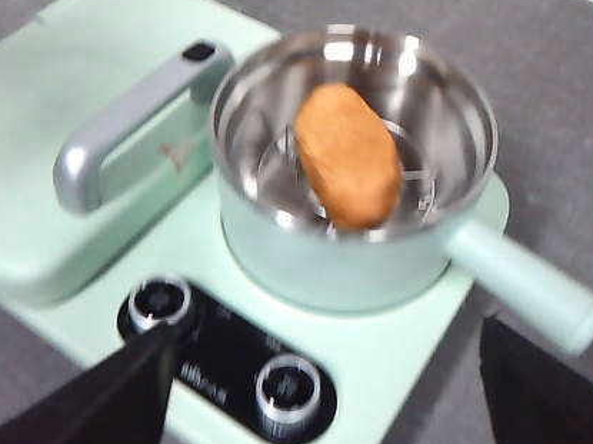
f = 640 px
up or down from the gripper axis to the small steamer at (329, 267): down
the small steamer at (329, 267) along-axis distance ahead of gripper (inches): 7.3
